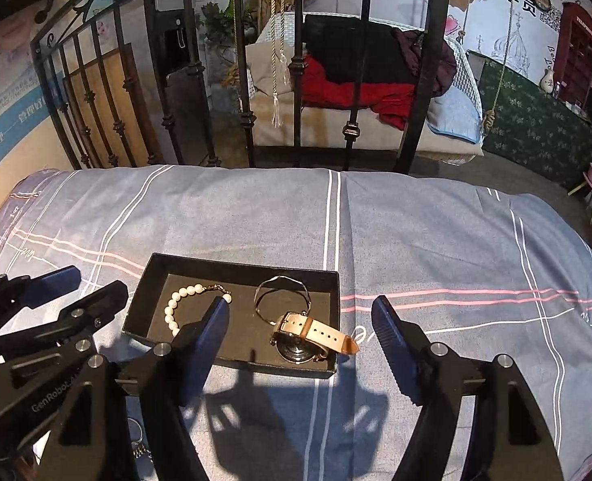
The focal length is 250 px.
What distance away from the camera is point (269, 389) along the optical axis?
0.638 feet

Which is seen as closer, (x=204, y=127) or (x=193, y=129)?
(x=204, y=127)

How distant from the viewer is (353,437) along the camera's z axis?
6.31 inches

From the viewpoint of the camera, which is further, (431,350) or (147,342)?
(147,342)

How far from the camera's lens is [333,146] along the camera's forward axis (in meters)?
0.941

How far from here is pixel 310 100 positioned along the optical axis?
2.897ft

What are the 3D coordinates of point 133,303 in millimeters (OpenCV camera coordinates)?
(-160, 63, 203)

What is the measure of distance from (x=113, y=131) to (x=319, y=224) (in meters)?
0.747

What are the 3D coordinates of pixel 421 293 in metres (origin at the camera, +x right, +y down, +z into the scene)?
(0.133, 0.057, 0.238)

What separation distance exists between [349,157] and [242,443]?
0.521m

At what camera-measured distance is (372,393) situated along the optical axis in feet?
0.603

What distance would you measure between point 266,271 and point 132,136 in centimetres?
68.5

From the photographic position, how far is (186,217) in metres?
0.315

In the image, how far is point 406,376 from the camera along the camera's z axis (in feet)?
0.251

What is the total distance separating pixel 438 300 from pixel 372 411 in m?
0.134

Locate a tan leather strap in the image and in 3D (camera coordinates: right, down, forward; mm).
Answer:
(312, 332), at (12, 68, 176)

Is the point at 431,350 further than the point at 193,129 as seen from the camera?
No

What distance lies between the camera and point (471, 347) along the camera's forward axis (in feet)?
0.629

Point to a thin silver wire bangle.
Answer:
(283, 300)
